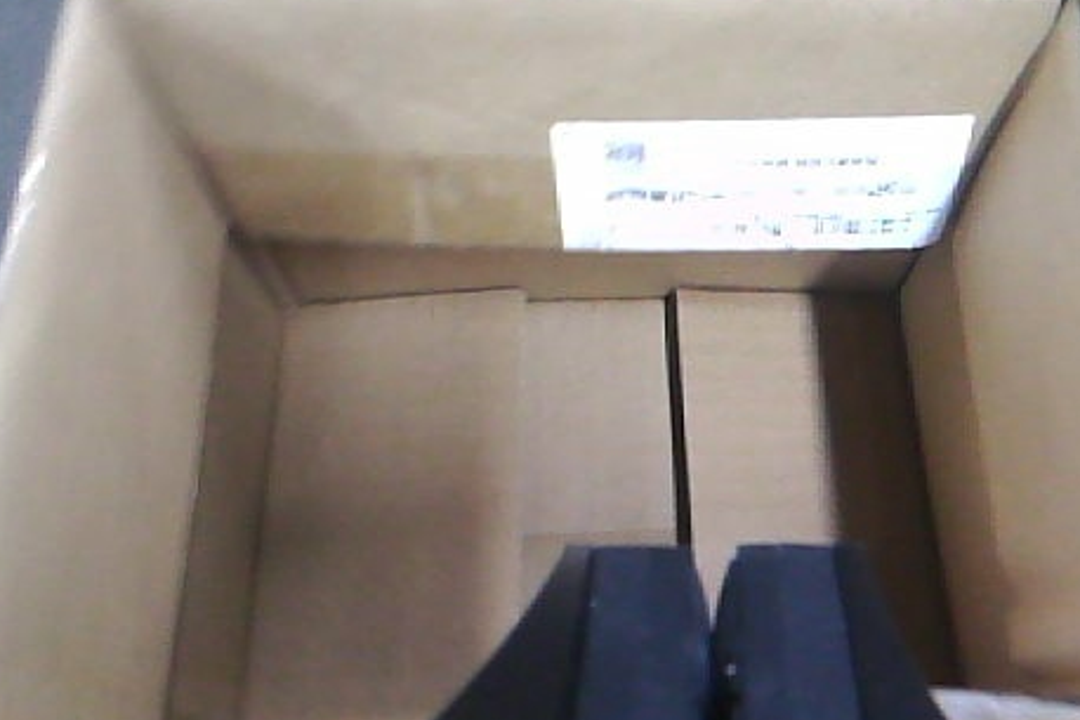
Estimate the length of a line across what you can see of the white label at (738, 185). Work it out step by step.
Physical size ≈ 10.2 cm
Opposite edges: (558, 189), (961, 182)
Size in pixels = sqrt((961 - 558)^2 + (189 - 182)^2) = 403 px
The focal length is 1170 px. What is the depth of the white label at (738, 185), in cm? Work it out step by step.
Distance from the camera = focal length * physical size / size in pixels = 1170 * 10.2 / 403 = 29.6 cm
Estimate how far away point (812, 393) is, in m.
0.346
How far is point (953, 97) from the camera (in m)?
0.269
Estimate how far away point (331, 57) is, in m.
0.245
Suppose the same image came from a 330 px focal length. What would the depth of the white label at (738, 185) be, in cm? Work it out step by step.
Distance from the camera = focal length * physical size / size in pixels = 330 * 10.2 / 403 = 8.4 cm
